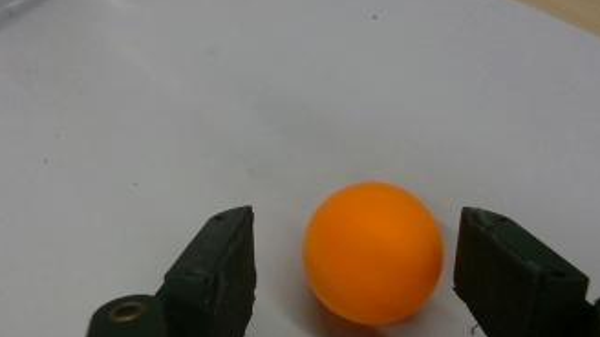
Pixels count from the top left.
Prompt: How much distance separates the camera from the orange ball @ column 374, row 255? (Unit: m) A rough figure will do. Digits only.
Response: 0.10

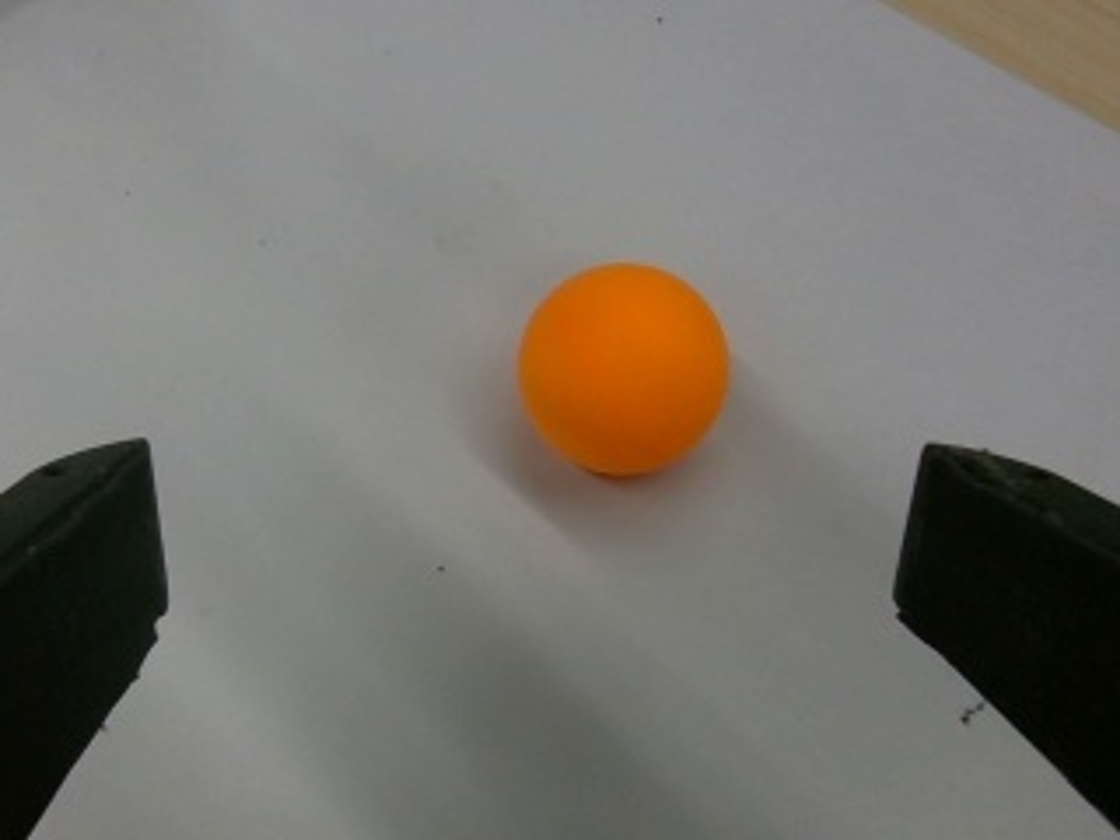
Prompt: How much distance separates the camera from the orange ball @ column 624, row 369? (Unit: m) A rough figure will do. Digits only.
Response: 0.13

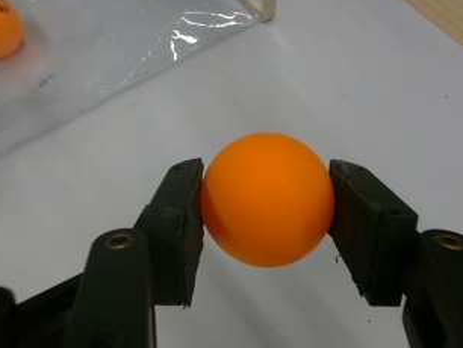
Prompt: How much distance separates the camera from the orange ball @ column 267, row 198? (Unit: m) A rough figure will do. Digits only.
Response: 0.08

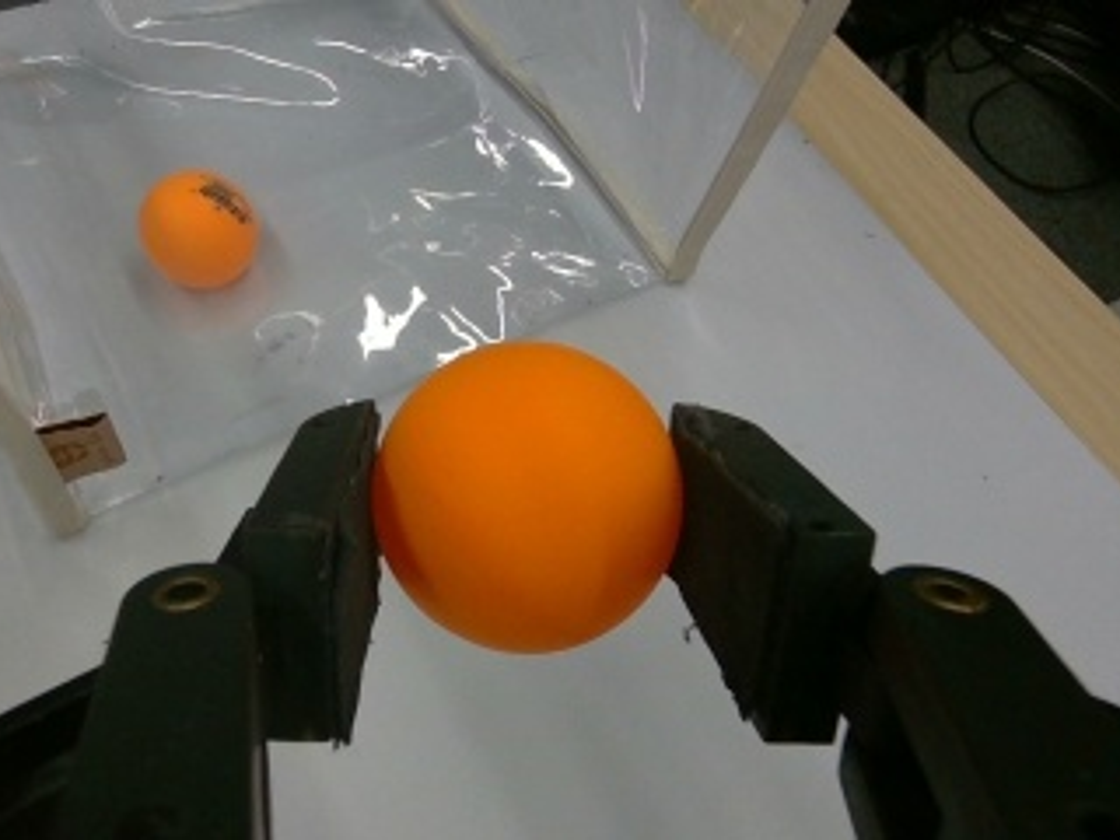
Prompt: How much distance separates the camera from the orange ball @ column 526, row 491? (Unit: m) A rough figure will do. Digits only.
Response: 0.08

